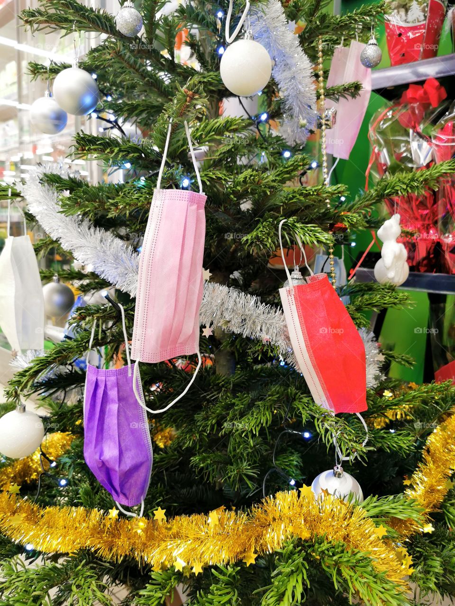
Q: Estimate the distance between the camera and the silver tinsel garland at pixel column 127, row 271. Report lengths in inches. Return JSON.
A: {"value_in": 28.5}
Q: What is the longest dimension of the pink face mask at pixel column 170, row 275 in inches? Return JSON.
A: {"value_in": 11.7}
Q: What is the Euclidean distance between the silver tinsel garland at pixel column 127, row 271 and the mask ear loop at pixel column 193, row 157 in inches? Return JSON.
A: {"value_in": 6.3}
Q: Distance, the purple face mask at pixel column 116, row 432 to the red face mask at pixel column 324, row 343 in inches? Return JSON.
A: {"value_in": 10.3}
